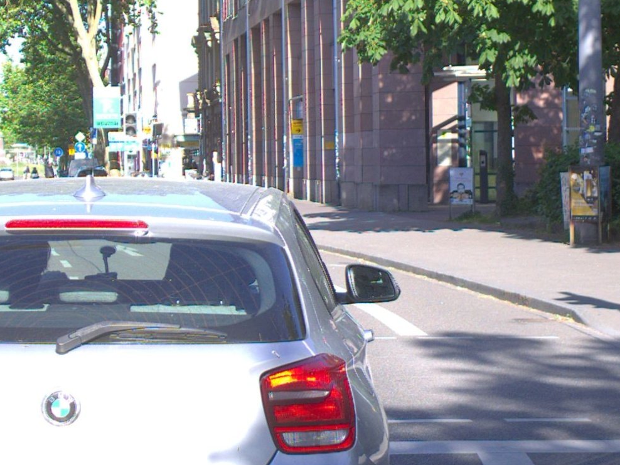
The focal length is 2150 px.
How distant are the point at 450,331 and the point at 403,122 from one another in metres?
39.7

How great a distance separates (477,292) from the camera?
25.5 metres

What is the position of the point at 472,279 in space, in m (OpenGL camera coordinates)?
(2.06, -0.59, -27.43)

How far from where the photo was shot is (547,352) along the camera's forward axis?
17190 mm

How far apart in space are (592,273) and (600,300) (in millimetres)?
4933

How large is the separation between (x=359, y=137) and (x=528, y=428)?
5476 cm

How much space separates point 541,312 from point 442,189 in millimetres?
37147

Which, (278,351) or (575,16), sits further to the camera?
(575,16)

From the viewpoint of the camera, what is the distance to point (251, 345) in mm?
5648

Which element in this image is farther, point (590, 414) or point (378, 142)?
point (378, 142)

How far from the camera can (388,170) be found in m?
62.6

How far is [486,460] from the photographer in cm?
1087

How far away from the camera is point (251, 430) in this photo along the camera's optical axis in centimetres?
568

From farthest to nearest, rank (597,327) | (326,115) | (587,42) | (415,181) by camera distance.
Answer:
(326,115)
(415,181)
(587,42)
(597,327)

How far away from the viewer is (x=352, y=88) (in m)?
71.8

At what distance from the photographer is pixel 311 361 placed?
577cm

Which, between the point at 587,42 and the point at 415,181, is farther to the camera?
the point at 415,181

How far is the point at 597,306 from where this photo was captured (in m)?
21.2

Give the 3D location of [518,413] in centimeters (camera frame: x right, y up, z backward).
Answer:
(125, -108, -1304)

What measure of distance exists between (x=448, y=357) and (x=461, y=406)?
316 centimetres

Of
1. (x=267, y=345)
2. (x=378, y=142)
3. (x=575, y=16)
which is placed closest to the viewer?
(x=267, y=345)

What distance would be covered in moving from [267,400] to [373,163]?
199 feet

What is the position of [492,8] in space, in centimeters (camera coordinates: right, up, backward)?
(315, 384, -3723)
